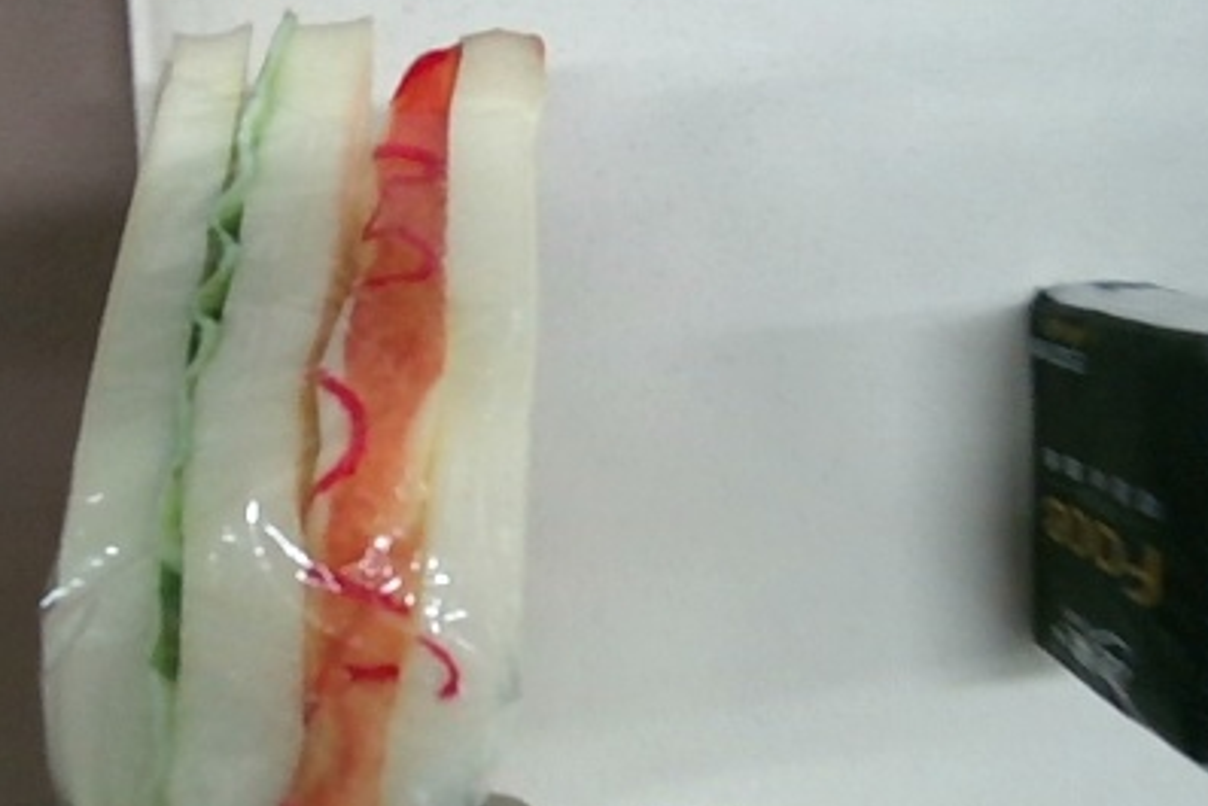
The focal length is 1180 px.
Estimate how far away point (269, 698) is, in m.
0.103
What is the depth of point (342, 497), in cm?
11.2
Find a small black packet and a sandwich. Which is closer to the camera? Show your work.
Small black packet: at (1188, 518), depth ≈ 18.5 cm
Sandwich: at (308, 527), depth ≈ 11.0 cm
Depths: 11.0 < 18.5
Closer to the camera: sandwich
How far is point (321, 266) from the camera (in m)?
0.125
